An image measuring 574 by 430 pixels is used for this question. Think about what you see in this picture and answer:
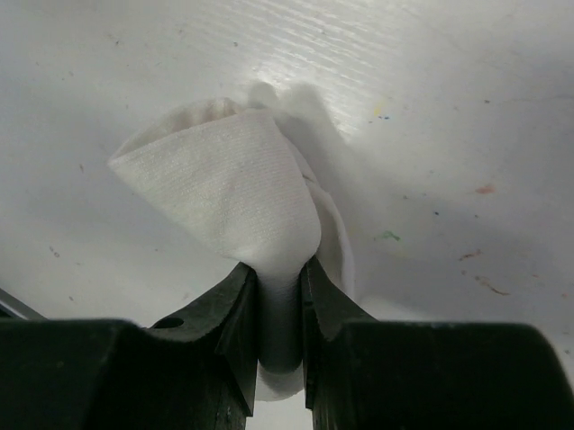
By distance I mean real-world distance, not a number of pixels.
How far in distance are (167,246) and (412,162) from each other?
0.447 ft

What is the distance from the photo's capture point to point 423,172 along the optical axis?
127 mm

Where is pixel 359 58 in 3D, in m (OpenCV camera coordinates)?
(0.025, -0.053, 0.119)

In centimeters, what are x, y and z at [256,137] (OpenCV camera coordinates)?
(-1.0, -2.4, 11.1)

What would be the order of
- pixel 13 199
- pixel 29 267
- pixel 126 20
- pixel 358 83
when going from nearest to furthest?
pixel 358 83 < pixel 126 20 < pixel 13 199 < pixel 29 267

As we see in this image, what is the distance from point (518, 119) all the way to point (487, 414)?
10.8cm

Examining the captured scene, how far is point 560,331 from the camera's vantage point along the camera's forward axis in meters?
0.132

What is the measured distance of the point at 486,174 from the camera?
11.9cm

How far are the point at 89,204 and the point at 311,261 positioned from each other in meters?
0.151

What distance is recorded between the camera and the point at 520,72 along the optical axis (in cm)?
10.4

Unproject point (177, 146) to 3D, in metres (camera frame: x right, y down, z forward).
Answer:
(-0.032, -0.020, 0.105)

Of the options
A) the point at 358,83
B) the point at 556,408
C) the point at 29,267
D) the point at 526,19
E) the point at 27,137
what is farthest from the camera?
the point at 29,267

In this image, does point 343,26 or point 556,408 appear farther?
point 343,26

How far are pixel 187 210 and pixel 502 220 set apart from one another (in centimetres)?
10.8

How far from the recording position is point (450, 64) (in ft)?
0.360

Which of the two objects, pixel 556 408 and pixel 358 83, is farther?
pixel 358 83

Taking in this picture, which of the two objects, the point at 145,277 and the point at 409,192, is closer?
the point at 409,192

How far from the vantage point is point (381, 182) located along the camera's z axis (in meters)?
0.134

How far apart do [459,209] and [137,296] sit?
19.6cm

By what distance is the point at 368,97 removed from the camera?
4.87 inches

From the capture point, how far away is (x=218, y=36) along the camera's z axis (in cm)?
13.5

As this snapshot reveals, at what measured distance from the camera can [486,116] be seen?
0.112m

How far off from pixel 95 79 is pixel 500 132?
173mm
